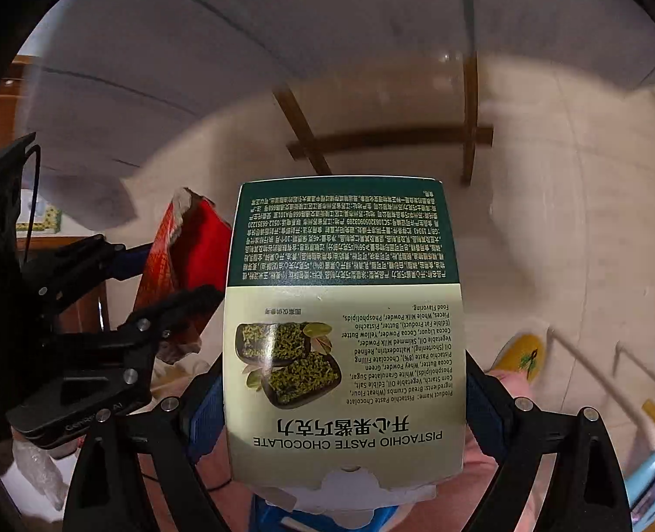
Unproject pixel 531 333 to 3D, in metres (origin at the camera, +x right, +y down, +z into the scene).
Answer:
(0.441, 0.144, 0.440)

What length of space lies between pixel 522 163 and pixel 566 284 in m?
0.286

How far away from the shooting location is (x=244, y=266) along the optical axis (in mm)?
91

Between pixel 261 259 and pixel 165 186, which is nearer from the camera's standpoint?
pixel 261 259

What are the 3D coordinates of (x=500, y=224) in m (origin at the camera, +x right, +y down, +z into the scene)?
(0.366, -0.093, 0.477)

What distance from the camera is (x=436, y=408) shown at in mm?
73

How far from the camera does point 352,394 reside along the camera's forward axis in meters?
0.075

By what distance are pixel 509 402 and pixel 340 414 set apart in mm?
54

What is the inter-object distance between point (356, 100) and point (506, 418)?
0.744 meters

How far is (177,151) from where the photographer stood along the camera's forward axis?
3.013ft

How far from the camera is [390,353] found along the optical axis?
0.260 feet

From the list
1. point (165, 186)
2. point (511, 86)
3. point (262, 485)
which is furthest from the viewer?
point (165, 186)

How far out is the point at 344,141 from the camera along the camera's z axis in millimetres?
511

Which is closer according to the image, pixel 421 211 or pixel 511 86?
pixel 421 211

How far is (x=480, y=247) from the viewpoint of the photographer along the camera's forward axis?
19.62 inches

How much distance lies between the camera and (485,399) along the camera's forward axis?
65 millimetres

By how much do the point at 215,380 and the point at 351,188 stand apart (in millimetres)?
85

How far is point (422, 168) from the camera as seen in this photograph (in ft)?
1.814

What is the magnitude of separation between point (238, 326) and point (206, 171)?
93.7 centimetres

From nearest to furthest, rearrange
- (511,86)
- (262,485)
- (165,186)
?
(262,485) → (511,86) → (165,186)

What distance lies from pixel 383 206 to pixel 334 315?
44 millimetres

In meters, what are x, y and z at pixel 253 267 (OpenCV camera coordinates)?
(-0.026, 0.000, 0.090)
